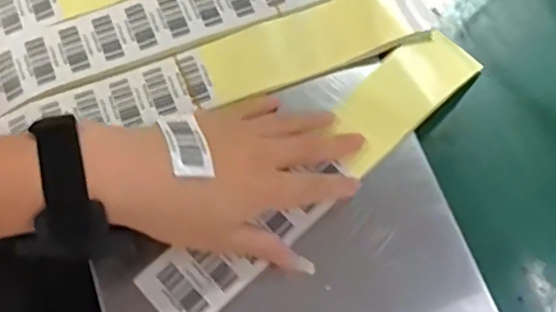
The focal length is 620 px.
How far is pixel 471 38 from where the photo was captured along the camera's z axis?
51.7cm

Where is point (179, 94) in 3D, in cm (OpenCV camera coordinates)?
(-7.0, -4.4, 44.1)

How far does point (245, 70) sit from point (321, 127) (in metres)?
0.070

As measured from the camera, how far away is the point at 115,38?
1.458ft

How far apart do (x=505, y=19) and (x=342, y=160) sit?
8.06 inches

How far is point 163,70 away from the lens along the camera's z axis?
0.444 metres

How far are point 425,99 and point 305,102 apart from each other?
8.6 cm

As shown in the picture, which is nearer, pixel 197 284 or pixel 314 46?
pixel 197 284

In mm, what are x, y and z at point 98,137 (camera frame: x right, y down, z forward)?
(-97, -10, 332)

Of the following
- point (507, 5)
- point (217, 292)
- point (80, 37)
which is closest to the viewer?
point (217, 292)

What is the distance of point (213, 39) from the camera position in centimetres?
45.5

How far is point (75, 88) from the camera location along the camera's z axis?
0.432 m

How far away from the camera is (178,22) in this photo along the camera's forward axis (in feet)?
1.488

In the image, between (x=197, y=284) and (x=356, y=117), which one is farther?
(x=356, y=117)

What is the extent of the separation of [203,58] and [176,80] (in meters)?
0.026

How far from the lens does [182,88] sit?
442 mm

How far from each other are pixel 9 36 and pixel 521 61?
399mm

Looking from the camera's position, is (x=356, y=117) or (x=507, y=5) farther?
(x=507, y=5)

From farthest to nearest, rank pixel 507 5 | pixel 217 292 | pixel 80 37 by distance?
pixel 507 5 > pixel 80 37 > pixel 217 292

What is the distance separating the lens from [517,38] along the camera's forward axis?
0.522 meters

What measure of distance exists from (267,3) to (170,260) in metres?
0.202

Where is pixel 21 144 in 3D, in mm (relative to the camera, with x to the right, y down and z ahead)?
(-136, -6, 323)

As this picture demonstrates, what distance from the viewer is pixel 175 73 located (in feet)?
1.459
